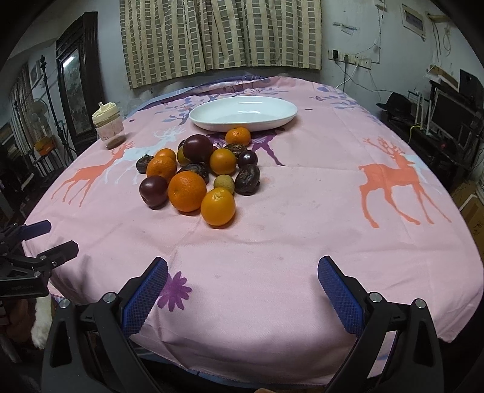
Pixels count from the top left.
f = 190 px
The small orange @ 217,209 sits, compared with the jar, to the right in the photo.
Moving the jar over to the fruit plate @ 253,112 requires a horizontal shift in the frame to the right.
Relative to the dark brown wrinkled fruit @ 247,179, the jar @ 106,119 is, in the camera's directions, 14.2 inches to the left, 7.7 inches up and 5.3 inches forward.
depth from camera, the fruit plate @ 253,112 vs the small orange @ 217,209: farther
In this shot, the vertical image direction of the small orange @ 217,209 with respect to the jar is down.
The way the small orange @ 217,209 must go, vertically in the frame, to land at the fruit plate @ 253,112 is up.
